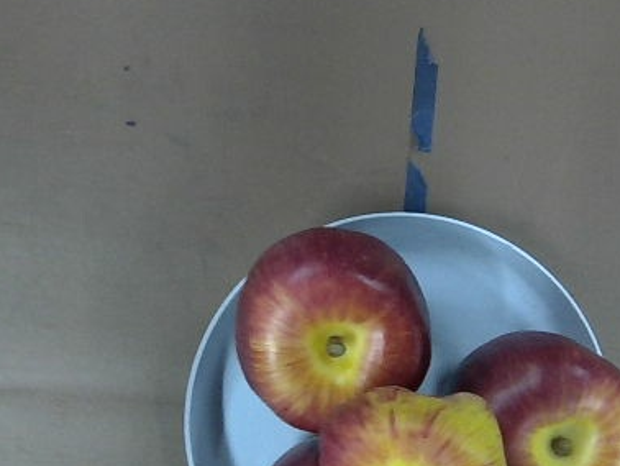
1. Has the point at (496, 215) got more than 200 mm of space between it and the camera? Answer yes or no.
Yes.
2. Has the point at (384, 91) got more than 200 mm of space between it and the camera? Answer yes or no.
Yes.
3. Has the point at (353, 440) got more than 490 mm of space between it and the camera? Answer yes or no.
No.
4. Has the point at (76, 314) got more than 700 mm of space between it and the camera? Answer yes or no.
No.
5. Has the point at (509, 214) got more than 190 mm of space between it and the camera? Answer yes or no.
Yes.
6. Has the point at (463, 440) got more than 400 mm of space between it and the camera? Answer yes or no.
No.
